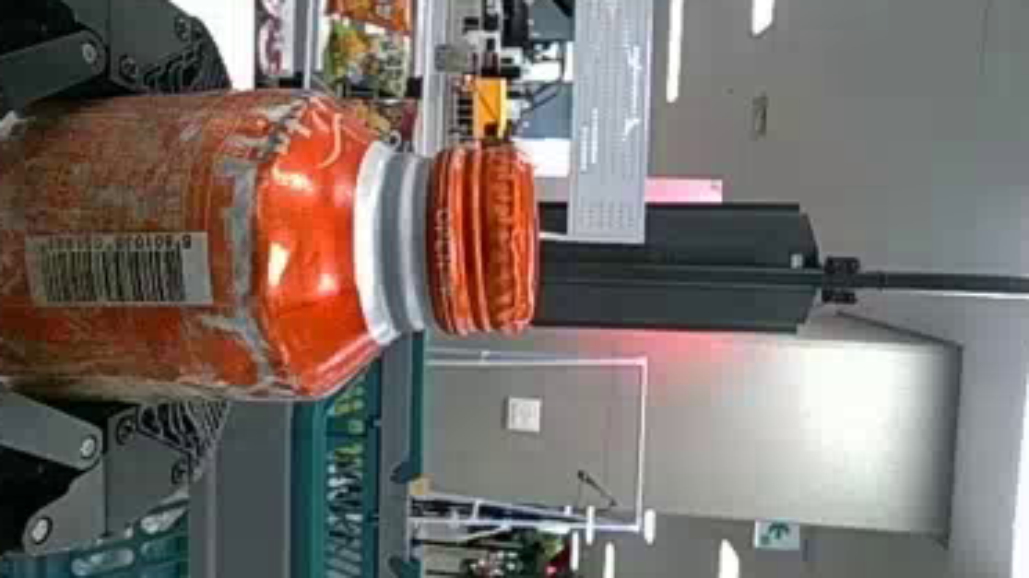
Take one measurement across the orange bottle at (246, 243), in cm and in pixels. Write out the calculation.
Physical span ≈ 6.8 cm
Opposite edges: (246, 92), (246, 396)
Apparent span = 396 - 92 = 304 px
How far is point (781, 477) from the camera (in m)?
2.21
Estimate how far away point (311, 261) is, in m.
0.12
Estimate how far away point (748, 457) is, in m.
2.22
